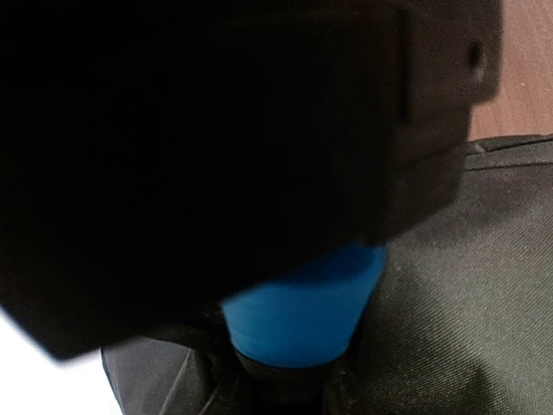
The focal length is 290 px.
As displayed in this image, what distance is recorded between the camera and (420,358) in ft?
0.326

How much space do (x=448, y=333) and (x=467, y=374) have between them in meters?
0.019

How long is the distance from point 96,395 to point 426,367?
1.863 ft

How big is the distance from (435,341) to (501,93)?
0.232m

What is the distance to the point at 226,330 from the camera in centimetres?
8.1

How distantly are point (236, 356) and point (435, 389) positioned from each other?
7.9 centimetres

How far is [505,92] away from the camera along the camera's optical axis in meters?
0.194

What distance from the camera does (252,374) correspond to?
0.252 ft

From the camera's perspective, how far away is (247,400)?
0.250 ft

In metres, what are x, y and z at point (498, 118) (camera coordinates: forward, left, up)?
(0.194, -0.185, 0.085)

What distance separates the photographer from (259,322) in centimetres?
6.5

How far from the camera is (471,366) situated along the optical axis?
0.282 feet

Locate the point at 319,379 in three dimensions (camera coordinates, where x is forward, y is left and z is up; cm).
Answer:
(7.7, -1.1, -4.8)

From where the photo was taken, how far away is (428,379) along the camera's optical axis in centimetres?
9.4

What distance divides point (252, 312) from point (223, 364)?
31 mm

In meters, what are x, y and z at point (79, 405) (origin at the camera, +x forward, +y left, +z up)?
(0.361, 0.372, -0.343)

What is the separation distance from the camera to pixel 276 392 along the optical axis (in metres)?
0.075
